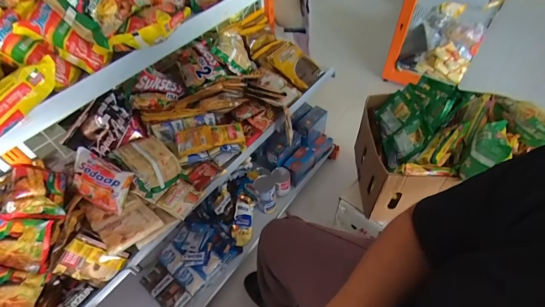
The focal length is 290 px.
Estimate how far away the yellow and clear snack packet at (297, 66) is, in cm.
100.4
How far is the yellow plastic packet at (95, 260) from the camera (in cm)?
59.7
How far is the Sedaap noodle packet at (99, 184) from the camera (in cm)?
65.7
